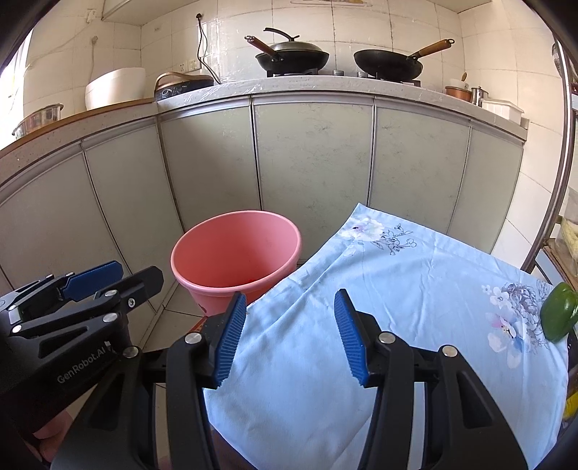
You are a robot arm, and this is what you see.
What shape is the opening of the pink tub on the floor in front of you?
Round, roughly circular
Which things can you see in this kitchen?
I can see a pink tub, a light blue floral cloth, a curved counter with cabinets, two dark pans, a white container, some metal pots and a dark green object at the right edge.
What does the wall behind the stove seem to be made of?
It seems to be made of pale ceramic tiles.
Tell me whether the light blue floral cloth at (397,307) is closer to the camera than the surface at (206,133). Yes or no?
Yes.
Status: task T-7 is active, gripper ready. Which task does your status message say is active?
T-7
